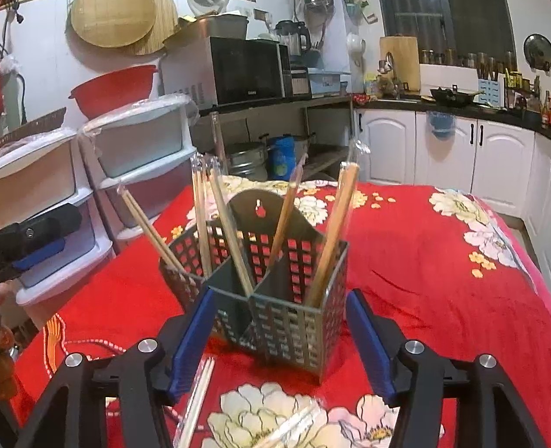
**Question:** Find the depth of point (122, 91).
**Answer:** ~0.596 m

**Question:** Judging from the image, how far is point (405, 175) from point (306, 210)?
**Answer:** ~1.406 m

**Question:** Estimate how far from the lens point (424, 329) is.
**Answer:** ~0.243 m

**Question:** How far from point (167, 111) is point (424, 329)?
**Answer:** ~0.769 m

